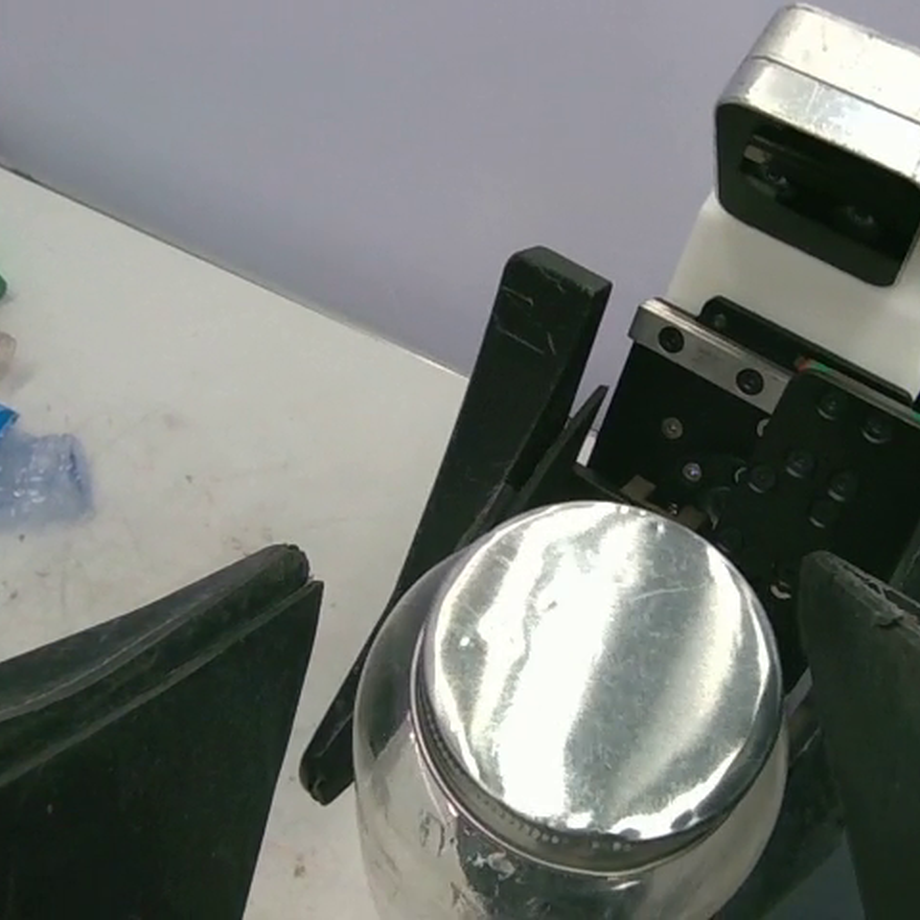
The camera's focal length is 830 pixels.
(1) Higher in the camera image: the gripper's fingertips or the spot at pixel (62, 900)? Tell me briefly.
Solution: In the camera image, the gripper's fingertips appear higher than the spot at pixel (62, 900).
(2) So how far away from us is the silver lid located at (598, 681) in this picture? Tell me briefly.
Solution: About 11.3 cm from the camera.
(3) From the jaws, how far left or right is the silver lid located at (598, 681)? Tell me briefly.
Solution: That's 0.8 cm to the right.
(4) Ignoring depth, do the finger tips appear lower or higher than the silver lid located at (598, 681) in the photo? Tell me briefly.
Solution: The finger tips are higher in the photo.
